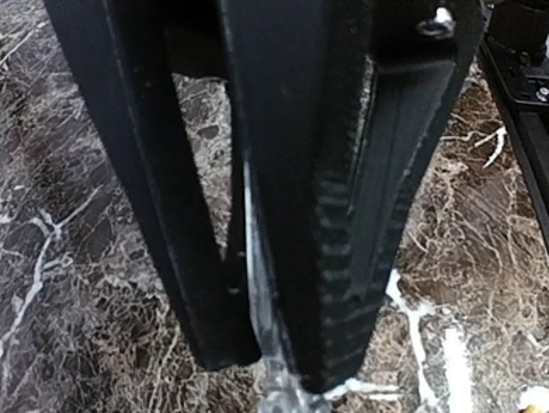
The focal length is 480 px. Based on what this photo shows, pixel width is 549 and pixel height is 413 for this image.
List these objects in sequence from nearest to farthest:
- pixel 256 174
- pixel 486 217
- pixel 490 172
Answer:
1. pixel 256 174
2. pixel 486 217
3. pixel 490 172

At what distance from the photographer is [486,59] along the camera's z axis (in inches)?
16.88

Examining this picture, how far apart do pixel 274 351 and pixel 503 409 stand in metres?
0.208

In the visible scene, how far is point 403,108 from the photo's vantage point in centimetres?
8.4

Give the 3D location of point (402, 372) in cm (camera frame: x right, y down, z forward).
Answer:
(6.7, 8.9, 24.0)

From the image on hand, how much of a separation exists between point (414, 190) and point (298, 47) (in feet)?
0.135

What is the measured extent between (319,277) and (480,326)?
22.9 cm

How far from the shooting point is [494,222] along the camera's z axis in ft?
0.989

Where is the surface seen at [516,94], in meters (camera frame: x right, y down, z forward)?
(0.212, -0.096, 0.378)

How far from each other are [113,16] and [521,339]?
0.268 metres

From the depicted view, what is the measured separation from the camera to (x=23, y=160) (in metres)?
0.349

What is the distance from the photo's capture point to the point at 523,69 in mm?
401

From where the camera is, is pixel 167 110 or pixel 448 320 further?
pixel 448 320

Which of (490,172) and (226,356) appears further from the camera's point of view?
(490,172)

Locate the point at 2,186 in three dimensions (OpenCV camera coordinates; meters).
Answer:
(-0.210, -0.013, 0.331)

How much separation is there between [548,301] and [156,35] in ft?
0.925

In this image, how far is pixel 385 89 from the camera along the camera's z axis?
8.6cm

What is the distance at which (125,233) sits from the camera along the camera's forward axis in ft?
0.992

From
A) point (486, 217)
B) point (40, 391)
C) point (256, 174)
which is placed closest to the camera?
point (256, 174)

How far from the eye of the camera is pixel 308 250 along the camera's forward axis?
6.2 cm

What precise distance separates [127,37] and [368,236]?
50 mm

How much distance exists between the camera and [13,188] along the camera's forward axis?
330 mm

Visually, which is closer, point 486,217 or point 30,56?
point 486,217
